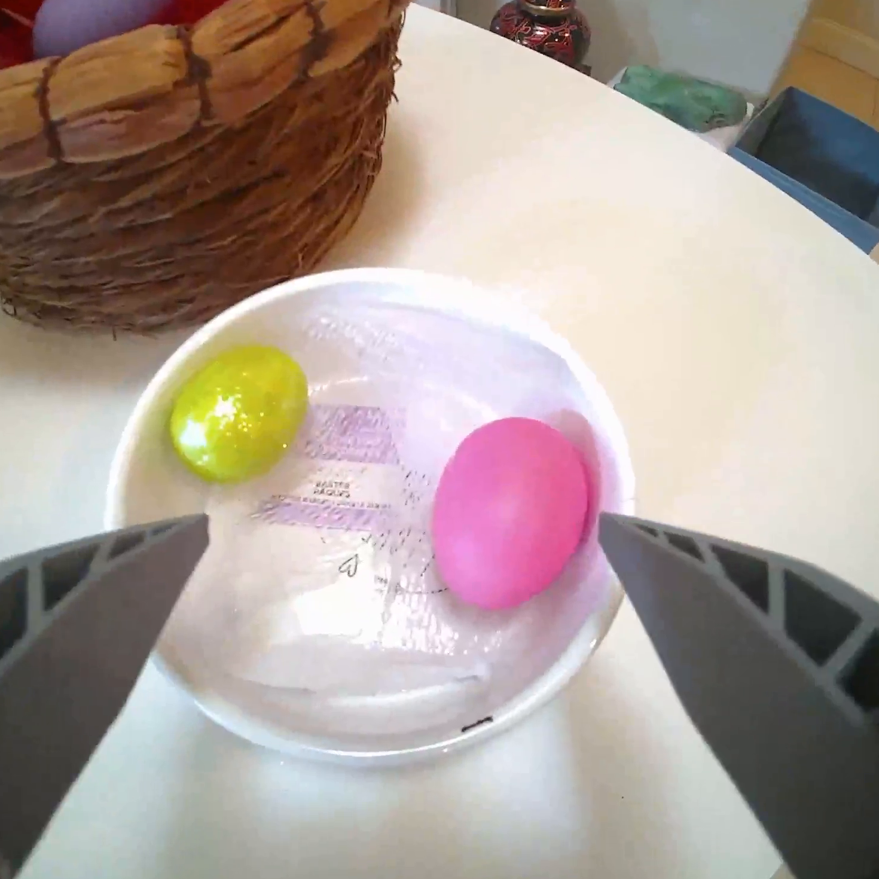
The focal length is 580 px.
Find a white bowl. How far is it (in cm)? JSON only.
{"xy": [397, 737], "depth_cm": 12.0}
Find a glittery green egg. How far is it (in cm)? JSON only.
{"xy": [241, 410], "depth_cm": 16.0}
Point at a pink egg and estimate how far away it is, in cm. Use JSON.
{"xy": [509, 512], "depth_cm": 14.5}
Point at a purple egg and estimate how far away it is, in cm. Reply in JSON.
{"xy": [104, 5], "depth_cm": 16.8}
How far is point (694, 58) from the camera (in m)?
1.223
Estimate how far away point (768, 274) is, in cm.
26.1
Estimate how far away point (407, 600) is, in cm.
17.1
